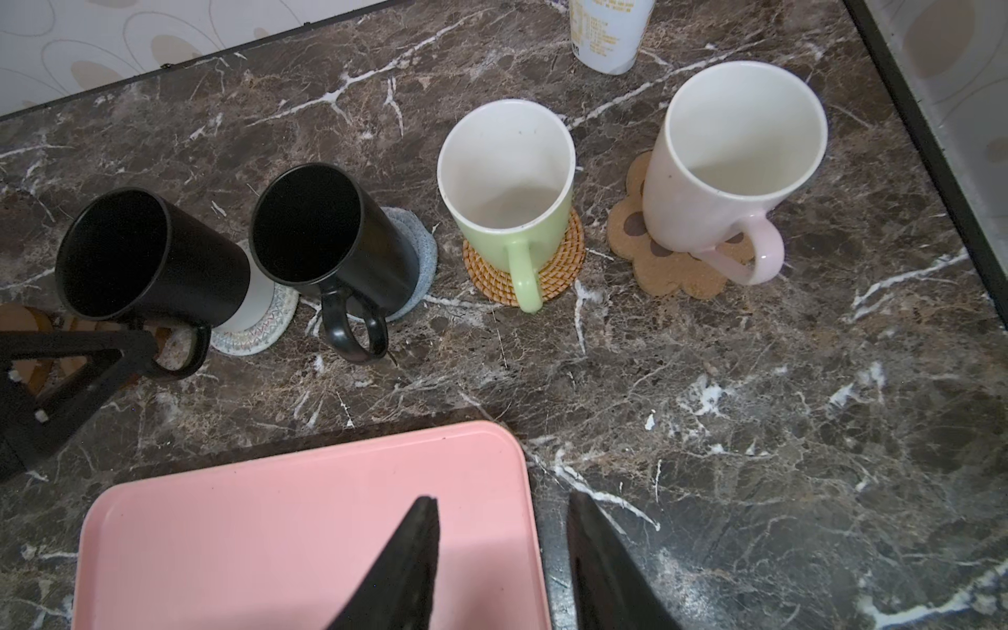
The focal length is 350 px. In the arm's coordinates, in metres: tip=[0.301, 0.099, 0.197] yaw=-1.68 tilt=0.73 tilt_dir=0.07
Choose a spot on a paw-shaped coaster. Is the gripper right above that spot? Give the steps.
Paw-shaped coaster: at (632, 219)
Spot straight below the gripper: (541, 448)
Gap right in the picture: about 0.080 m
Gap up in the picture: about 0.173 m
Picture right, in the arm's axes = (cos(yaw), sin(yaw)) = (cos(-1.68), sin(-1.68)) = (-0.109, -0.994)
Picture up, in the arm's axes = (-sin(yaw), cos(yaw)) = (0.994, -0.109)
Move = gap right * picture right + gap up * picture up = 0.080 * (-0.109, -0.994) + 0.173 * (0.994, -0.109) = (0.163, -0.098) m
Goal = tip + move = (0.301, 0.099) + (0.163, -0.098) = (0.464, 0.001) m
Length of the move = sqrt(0.163^2 + (-0.098)^2) = 0.190 m
Lined up (within 0.02 m)? 0.190 >= 0.02, so no
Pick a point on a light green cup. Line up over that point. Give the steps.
Light green cup: at (507, 181)
Spot straight below the gripper: (541, 448)
Gap right in the picture: about -0.020 m
Gap up in the picture: about 0.186 m
Picture right, in the arm's axes = (cos(yaw), sin(yaw)) = (cos(-1.68), sin(-1.68)) = (-0.109, -0.994)
Picture up, in the arm's axes = (-sin(yaw), cos(yaw)) = (0.994, -0.109)
Move = gap right * picture right + gap up * picture up = -0.020 * (-0.109, -0.994) + 0.186 * (0.994, -0.109) = (0.187, 0.000) m
Goal = tip + move = (0.301, 0.099) + (0.187, 0.000) = (0.488, 0.099) m
Length of the move = sqrt(0.187^2 + 0.000^2) = 0.187 m
Lined up already (within 0.02 m)? 0.187 >= 0.02, so no
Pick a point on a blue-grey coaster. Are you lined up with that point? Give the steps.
Blue-grey coaster: at (425, 255)
Spot straight below the gripper: (541, 448)
Gap right in the picture: about -0.100 m
Gap up in the picture: about 0.151 m
Picture right, in the arm's axes = (cos(yaw), sin(yaw)) = (cos(-1.68), sin(-1.68)) = (-0.109, -0.994)
Picture up, in the arm's axes = (-sin(yaw), cos(yaw)) = (0.994, -0.109)
Move = gap right * picture right + gap up * picture up = -0.100 * (-0.109, -0.994) + 0.151 * (0.994, -0.109) = (0.161, 0.083) m
Goal = tip + move = (0.301, 0.099) + (0.161, 0.083) = (0.462, 0.182) m
Length of the move = sqrt(0.161^2 + 0.083^2) = 0.181 m
Lined up (within 0.02 m)? 0.181 >= 0.02, so no
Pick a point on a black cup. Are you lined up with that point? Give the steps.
Black cup: at (147, 256)
Spot straight below the gripper: (541, 448)
Gap right in the picture: about -0.313 m
Gap up in the picture: about 0.135 m
Picture right, in the arm's axes = (cos(yaw), sin(yaw)) = (cos(-1.68), sin(-1.68)) = (-0.109, -0.994)
Picture up, in the arm's axes = (-sin(yaw), cos(yaw)) = (0.994, -0.109)
Move = gap right * picture right + gap up * picture up = -0.313 * (-0.109, -0.994) + 0.135 * (0.994, -0.109) = (0.168, 0.296) m
Goal = tip + move = (0.301, 0.099) + (0.168, 0.296) = (0.469, 0.395) m
Length of the move = sqrt(0.168^2 + 0.296^2) = 0.340 m
Lined up (within 0.02 m)? 0.340 >= 0.02, so no
